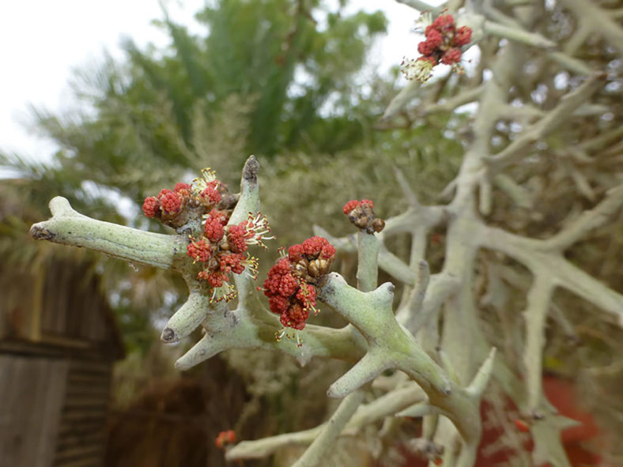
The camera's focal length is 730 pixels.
Physically, the red inflorescence near (x=296, y=282) is about 30 mm in length.
The distance from the red flower cluster near (x=214, y=231) to the red inflorescence near (x=296, y=282) is 30 mm.
In this image, the depth of the red flower cluster near (x=214, y=231) is roughly 226 mm.
